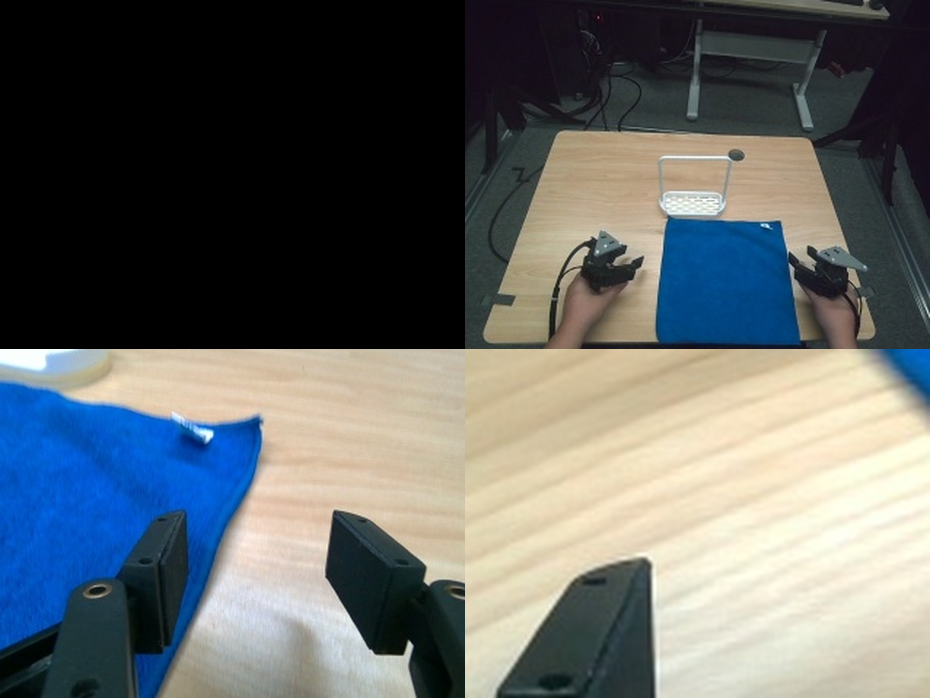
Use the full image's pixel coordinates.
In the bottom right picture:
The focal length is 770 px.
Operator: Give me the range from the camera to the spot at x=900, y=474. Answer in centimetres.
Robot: 15.2
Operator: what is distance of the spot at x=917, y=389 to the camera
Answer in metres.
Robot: 0.166
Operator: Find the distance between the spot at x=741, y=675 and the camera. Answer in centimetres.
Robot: 12.4
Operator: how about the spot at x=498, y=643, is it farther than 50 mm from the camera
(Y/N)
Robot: Y
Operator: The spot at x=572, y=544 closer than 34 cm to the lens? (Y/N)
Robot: Y
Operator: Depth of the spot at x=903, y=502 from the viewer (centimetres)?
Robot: 14.7
